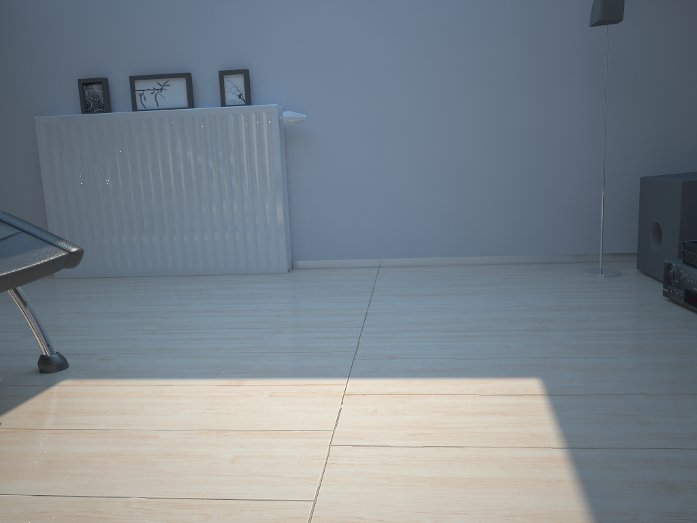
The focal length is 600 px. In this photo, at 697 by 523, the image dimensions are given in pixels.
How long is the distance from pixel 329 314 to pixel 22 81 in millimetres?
2107

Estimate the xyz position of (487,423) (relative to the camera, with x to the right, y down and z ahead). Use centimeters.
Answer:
(28, 33, 122)

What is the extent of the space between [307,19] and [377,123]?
0.58 metres

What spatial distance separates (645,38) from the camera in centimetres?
270

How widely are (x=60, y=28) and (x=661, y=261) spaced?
293 cm

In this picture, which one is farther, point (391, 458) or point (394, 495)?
point (391, 458)

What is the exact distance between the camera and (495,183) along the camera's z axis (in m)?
2.87

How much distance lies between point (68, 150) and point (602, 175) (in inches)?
100

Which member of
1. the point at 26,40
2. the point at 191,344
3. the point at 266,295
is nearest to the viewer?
the point at 191,344

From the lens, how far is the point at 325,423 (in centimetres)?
125

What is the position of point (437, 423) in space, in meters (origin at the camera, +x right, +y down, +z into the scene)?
(0.18, 0.33, 1.23)

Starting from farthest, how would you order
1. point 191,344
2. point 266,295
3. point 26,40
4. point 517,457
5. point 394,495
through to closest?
point 26,40 > point 266,295 > point 191,344 > point 517,457 > point 394,495

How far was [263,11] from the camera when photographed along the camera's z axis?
2.84 meters

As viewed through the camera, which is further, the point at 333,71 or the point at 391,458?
the point at 333,71

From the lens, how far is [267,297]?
244 centimetres

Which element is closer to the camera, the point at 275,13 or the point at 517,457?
the point at 517,457

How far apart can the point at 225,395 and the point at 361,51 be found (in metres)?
1.95

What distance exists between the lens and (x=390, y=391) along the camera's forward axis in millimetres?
1410

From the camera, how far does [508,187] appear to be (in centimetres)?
287

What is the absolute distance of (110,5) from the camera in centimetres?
291

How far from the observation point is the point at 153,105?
293cm

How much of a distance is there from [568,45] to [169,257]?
212cm

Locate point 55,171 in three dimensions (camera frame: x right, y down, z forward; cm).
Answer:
(-143, -44, 295)
